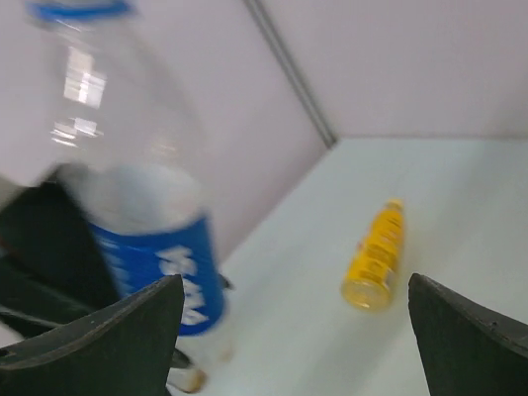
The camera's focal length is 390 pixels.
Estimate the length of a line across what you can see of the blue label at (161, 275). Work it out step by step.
Actual span ≈ 4.9 cm
Endpoints: (118, 285), (213, 264)
Span in the image = √((213 - 118)² + (285 - 264)²) = 97 px
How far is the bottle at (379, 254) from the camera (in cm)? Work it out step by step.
Actual span ≈ 6.4 cm
Endpoints: (358, 245), (398, 262)
Span in the image = √((398 - 358)² + (262 - 245)²) = 43 px
Depth = focal length · actual span / span in the image = 390 · 6.4 / 43 = 58.0 cm
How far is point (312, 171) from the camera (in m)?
0.978
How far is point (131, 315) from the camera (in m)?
0.104
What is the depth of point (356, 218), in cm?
74.7
